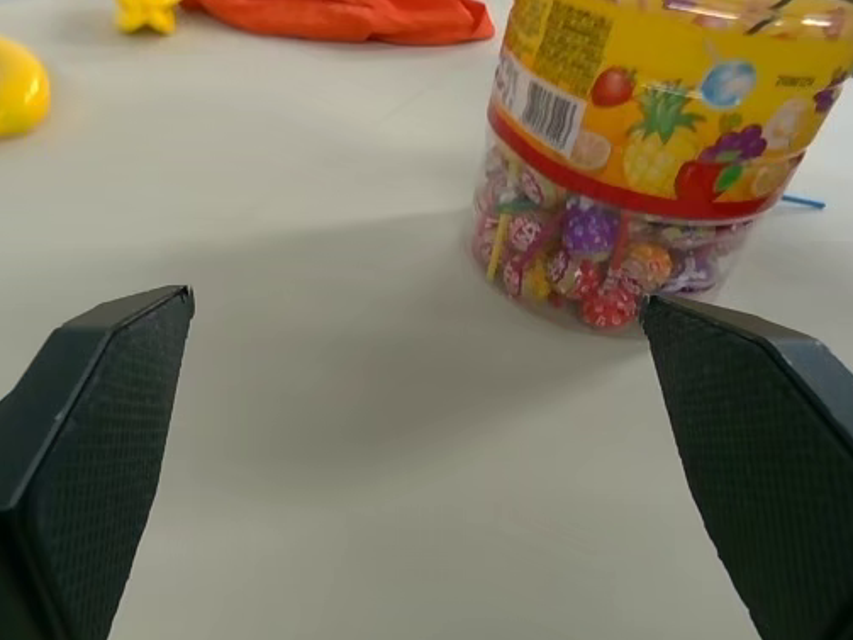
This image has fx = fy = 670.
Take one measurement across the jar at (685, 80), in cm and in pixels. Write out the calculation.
Physical size ≈ 12.4 cm
Endpoints: (503, 40), (828, 112)
Apparent size = √((828 − 503)² + (112 − 40)²) = 333 px
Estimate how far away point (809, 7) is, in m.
0.21
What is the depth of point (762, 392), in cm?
7.2
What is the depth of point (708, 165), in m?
0.24
